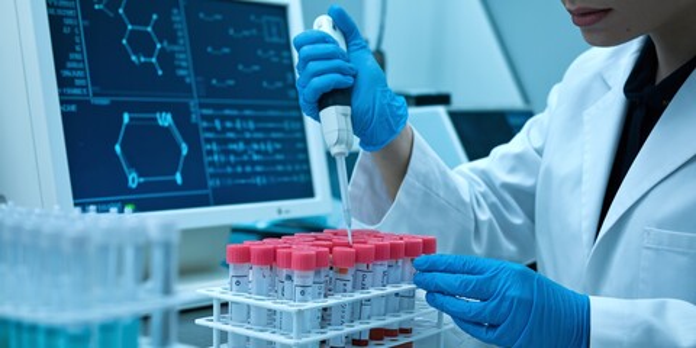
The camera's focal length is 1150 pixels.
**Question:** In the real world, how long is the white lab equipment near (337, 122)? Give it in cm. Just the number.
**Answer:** 23.3

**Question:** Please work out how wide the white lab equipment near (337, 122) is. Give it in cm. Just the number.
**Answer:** 3.0

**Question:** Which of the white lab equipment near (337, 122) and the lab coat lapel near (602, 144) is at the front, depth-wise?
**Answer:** white lab equipment

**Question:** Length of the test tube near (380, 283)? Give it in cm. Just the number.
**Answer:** 9.3

